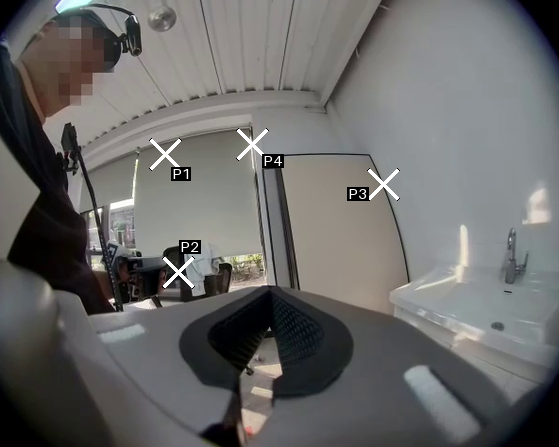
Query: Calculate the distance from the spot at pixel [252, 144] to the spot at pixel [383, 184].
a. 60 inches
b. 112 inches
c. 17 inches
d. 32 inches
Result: a.
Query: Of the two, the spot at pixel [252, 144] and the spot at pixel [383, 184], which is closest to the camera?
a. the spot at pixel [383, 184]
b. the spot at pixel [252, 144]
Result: a.
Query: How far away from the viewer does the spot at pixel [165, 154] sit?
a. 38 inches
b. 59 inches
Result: b.
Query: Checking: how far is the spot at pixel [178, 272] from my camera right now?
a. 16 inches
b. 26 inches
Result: b.
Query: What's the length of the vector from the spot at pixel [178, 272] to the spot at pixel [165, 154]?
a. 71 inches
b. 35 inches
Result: a.
